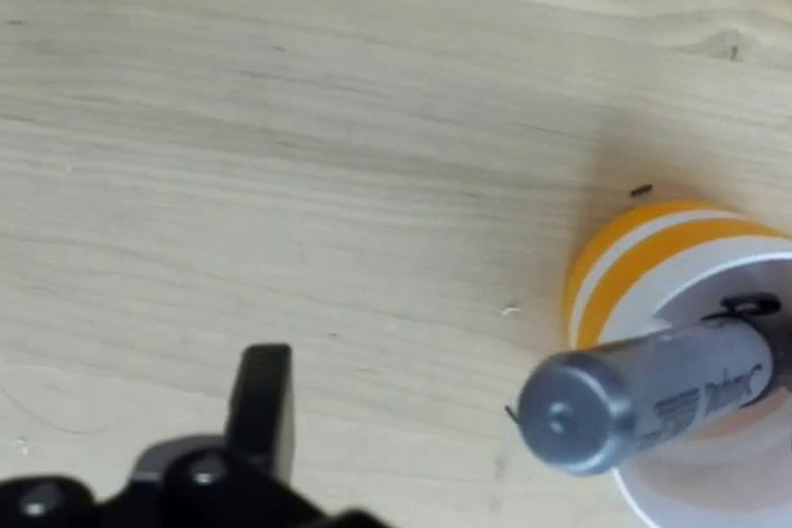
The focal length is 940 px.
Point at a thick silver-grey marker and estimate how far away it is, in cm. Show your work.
Pixel: (683, 383)
Endpoints: (647, 336), (672, 441)
Apparent size = √((672 − 647)² + (441 − 336)²) = 108 px
Actual size ≈ 1.9 cm
Distance = focal length × actual size / apparent size = 940 × 1.9 / 108 = 16.5 cm
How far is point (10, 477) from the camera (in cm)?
30.5
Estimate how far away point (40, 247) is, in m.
0.285
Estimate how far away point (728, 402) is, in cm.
19.5
